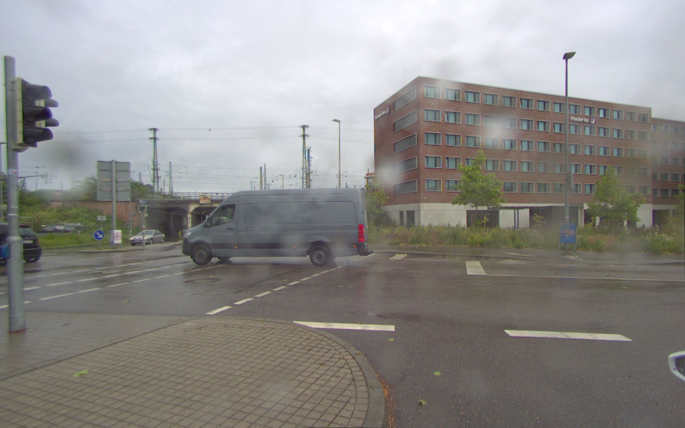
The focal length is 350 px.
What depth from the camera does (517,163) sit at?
51911mm

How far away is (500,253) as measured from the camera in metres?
14.8

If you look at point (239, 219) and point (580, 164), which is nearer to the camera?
point (239, 219)

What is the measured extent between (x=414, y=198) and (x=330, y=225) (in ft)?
121

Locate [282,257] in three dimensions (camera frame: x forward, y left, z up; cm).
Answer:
(1236, 221, -139)

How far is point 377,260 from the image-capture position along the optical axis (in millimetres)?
11812

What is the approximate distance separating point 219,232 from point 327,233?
153 inches

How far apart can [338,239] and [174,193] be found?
154 ft

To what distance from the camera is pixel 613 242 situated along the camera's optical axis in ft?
52.4

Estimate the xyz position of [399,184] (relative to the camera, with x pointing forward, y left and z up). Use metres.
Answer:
(51.57, -7.98, 4.49)

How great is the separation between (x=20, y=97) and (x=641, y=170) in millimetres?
80151

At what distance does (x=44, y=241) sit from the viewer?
1377cm

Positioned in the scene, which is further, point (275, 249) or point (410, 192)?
point (410, 192)

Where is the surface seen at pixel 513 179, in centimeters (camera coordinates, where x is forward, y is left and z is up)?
(5168, -2484, 516)

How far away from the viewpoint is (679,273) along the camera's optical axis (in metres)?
9.45

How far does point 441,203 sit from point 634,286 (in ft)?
133

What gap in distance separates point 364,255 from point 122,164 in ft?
65.3

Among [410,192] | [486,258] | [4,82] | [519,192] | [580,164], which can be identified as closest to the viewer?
[4,82]

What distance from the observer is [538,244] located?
17.1 m

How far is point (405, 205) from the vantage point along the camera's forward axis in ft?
163

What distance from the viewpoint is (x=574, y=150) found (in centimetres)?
5571

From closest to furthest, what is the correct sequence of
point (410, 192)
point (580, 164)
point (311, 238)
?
point (311, 238) < point (410, 192) < point (580, 164)

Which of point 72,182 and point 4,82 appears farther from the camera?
point 72,182
